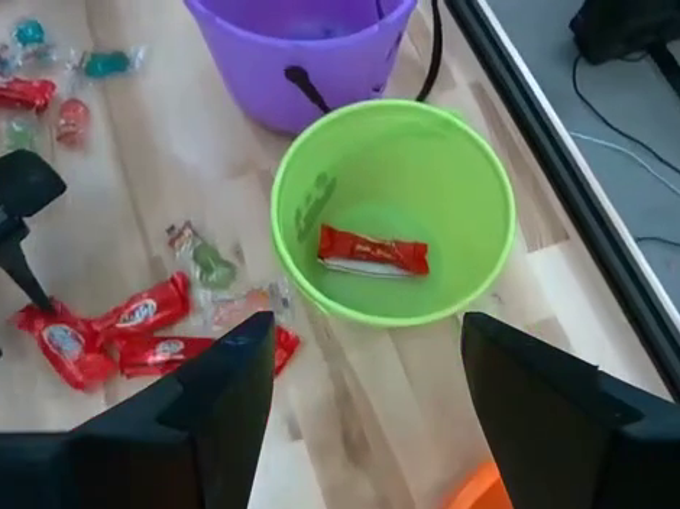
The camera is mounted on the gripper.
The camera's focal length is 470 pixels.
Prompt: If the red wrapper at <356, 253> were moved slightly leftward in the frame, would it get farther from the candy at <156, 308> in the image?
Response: No.

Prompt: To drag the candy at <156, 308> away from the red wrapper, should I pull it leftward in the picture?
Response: Yes.

